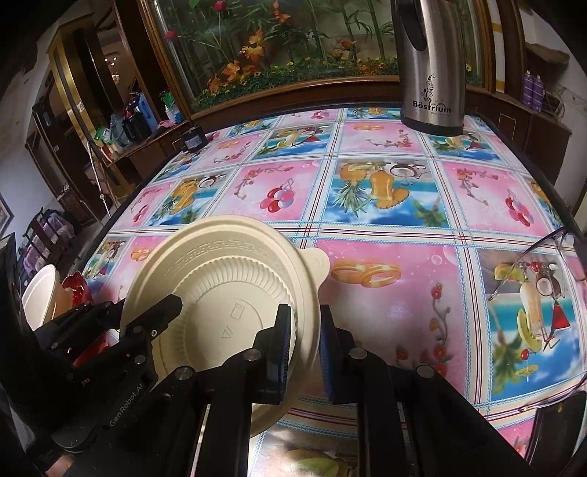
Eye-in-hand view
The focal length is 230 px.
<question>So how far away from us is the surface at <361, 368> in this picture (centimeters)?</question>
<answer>That's 7.1cm.</answer>
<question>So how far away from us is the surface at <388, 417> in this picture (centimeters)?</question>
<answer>That's 4.8cm.</answer>
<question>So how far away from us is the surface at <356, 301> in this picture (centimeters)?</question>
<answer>That's 15.9cm.</answer>
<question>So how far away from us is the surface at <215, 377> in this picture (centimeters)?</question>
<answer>That's 6.9cm.</answer>
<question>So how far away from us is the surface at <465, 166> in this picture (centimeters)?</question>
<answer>That's 23.2cm.</answer>
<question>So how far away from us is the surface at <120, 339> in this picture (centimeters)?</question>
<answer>That's 10.0cm.</answer>
